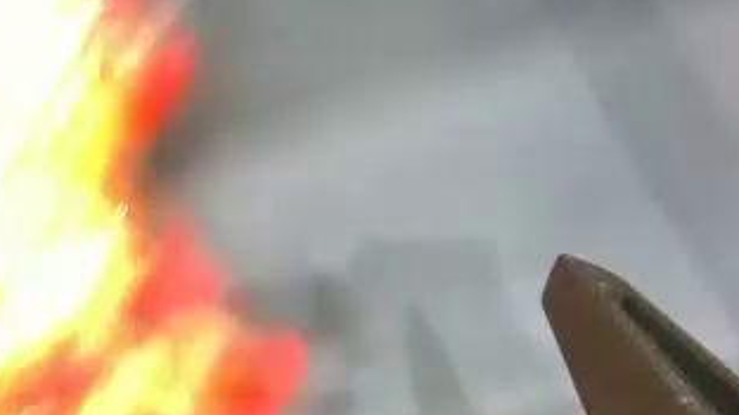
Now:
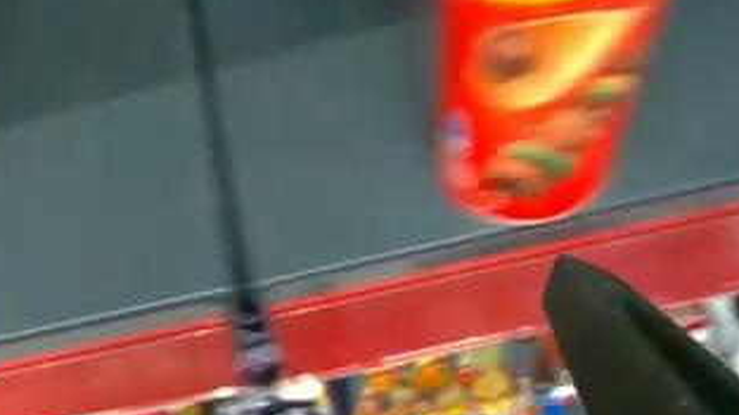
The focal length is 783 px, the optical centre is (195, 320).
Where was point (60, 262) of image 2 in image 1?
[528, 317]
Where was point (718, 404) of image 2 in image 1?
on the gripper
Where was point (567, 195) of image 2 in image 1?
out of view
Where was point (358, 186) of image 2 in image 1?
out of view
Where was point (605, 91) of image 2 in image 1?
out of view
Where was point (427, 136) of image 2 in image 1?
out of view
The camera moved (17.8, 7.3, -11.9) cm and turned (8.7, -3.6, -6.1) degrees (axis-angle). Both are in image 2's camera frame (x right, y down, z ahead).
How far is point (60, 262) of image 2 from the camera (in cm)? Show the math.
In image 1: (528, 317)
Lens distortion: small
Corrected for the turn = (528, 317) rotated by (-8.7, 3.6, 6.1) degrees = (585, 478)
Parallax in x = 585 - 60 = 525 px
Pixels from centre = 585 - 195 = 390 px
Depth = (focal length * move right - pixels from centre * move ahead) / parallax = (783 * 17.8 - 390 * (-11.9)) / 525 = (13937.4 - (-4641)) / 525 = 18578.4 / 525 = 35.4 cm
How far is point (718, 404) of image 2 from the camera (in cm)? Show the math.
In image 1: it moves with the camera, so can't triangulate
Estimated depth ~ 9.2 cm
